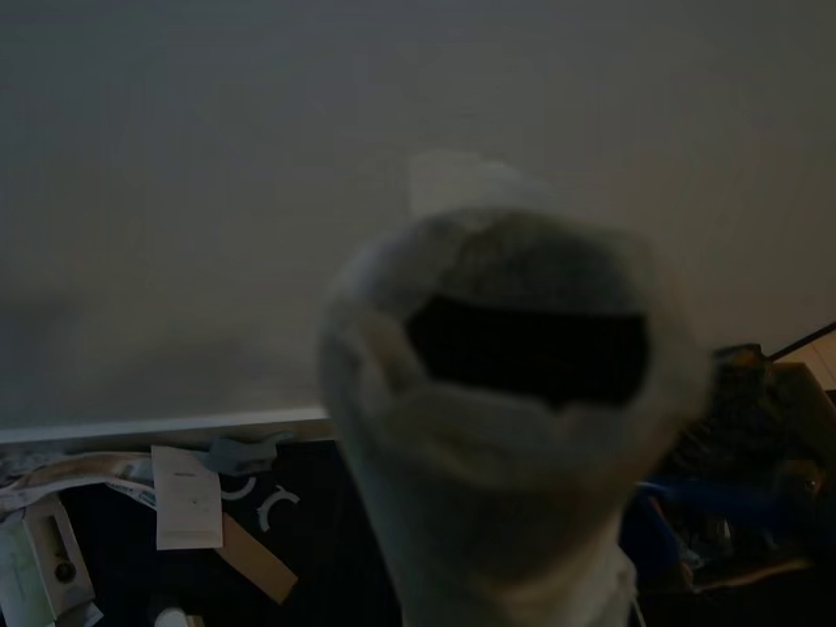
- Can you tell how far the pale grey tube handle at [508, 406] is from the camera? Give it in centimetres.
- Around 11.0 centimetres
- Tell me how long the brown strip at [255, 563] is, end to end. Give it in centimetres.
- Around 12.2 centimetres
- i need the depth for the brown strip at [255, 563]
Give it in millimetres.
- Around 744 millimetres
